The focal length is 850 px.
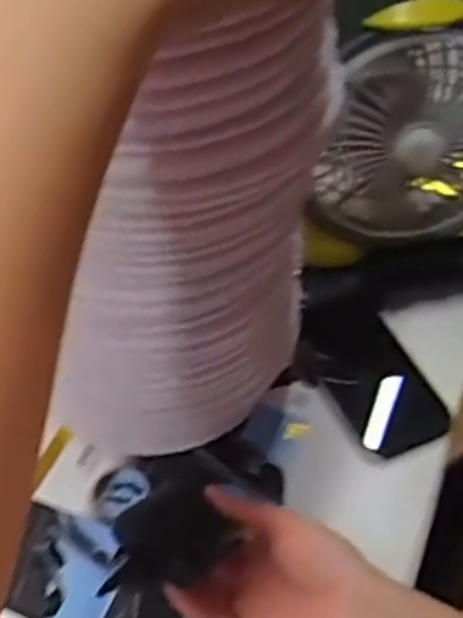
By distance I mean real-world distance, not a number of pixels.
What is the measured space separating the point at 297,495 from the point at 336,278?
0.665 feet

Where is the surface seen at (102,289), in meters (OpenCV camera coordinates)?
(-0.074, -0.011, 0.486)

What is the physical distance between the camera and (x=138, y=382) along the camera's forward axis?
53.6 centimetres

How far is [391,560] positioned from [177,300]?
0.866 ft

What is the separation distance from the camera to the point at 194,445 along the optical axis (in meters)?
0.637

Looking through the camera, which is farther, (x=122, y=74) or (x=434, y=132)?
(x=434, y=132)

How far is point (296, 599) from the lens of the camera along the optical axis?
1.511 feet

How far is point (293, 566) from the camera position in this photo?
472 mm

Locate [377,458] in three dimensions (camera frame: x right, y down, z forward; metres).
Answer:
(0.107, 0.110, 0.634)

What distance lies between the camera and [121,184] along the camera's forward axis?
16.42 inches

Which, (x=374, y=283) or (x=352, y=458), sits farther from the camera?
(x=374, y=283)

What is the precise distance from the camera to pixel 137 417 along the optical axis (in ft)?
1.818

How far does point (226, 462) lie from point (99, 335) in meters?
0.175

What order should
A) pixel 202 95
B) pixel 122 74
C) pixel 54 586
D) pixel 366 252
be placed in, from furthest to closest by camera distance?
pixel 366 252 → pixel 54 586 → pixel 202 95 → pixel 122 74

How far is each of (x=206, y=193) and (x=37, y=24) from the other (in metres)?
0.200

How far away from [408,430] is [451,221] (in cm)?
19.7

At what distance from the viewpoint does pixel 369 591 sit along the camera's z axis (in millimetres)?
448

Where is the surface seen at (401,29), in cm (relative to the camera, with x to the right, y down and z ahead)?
(12.3, -20.2, 61.2)

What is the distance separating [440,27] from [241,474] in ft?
1.168

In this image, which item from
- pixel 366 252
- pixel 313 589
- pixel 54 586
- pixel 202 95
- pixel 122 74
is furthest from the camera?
pixel 366 252

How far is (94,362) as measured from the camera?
52.5cm

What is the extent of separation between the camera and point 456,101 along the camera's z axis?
0.684 meters

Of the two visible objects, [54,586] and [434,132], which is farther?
[434,132]
